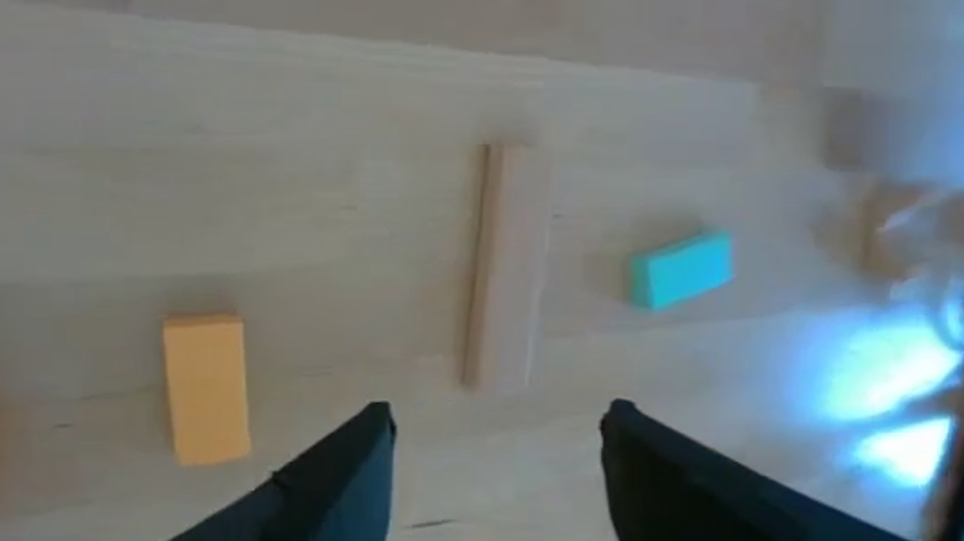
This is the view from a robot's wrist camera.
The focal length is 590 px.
Cropping steadily from the right border, which object starts losing pixels first: the teal block @ (677, 271) or the long wooden block @ (519, 177)?
1: the teal block
2: the long wooden block
Answer: 1
Measured horizontally, which is nearer the left border of the photo: the teal block @ (677, 271) or the long wooden block @ (519, 177)?
1: the long wooden block
2: the teal block
Answer: 1
